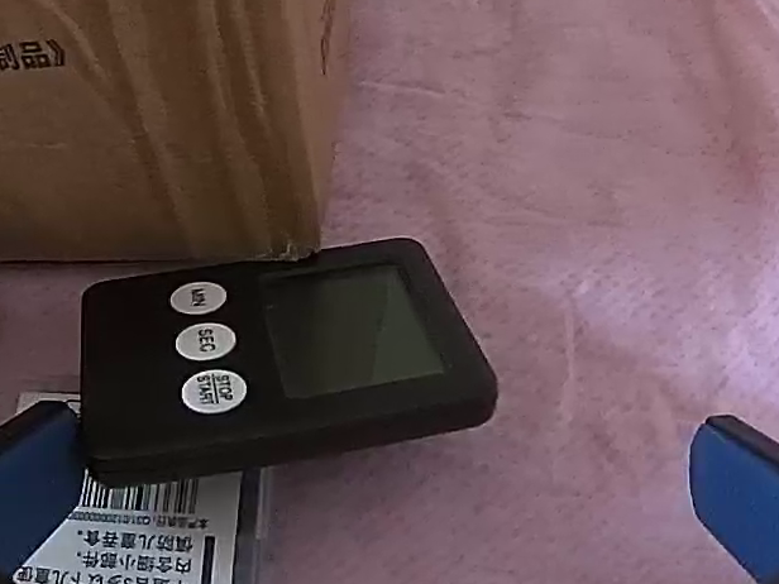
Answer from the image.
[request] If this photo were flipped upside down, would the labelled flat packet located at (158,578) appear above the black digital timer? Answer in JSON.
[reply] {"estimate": "yes"}
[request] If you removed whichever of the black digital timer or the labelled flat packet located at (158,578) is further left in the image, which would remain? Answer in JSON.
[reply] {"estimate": "the black digital timer"}
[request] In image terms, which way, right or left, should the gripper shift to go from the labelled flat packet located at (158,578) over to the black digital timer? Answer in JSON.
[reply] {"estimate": "right"}
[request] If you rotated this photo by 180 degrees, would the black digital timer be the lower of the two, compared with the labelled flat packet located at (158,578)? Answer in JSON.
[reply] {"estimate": "yes"}
